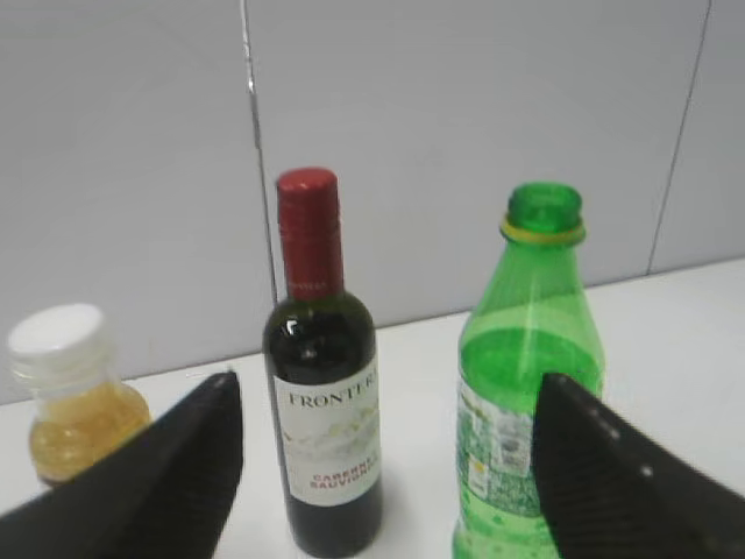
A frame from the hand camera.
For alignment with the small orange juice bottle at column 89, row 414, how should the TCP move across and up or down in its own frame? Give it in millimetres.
Move the gripper 136 millimetres to the left and 86 millimetres down.
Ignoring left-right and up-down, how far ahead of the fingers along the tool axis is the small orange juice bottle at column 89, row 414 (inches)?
Roughly 4.9 inches.
